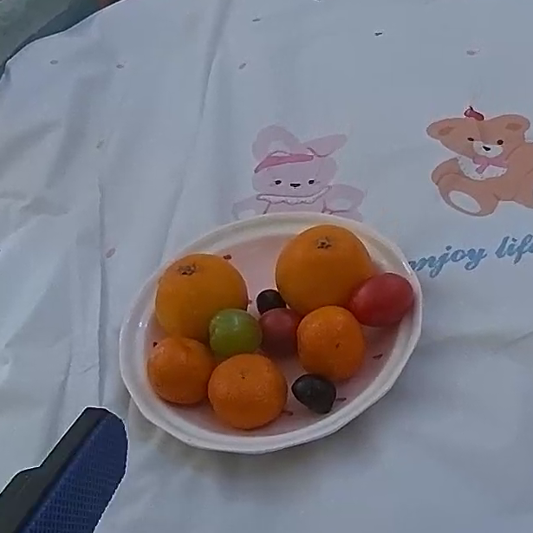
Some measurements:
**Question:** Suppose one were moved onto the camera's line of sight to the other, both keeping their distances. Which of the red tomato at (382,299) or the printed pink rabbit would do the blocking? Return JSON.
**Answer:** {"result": "the red tomato"}

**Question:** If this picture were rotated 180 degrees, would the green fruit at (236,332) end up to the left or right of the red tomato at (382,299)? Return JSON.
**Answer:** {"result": "right"}

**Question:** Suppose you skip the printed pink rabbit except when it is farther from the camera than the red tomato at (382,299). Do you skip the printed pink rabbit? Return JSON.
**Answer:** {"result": "no"}

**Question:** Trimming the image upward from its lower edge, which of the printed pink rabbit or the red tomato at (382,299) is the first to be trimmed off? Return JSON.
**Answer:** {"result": "the red tomato"}

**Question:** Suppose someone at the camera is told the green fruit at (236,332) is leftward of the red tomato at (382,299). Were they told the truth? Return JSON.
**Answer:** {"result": "yes"}

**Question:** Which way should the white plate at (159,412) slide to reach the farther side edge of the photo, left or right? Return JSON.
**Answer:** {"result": "right"}

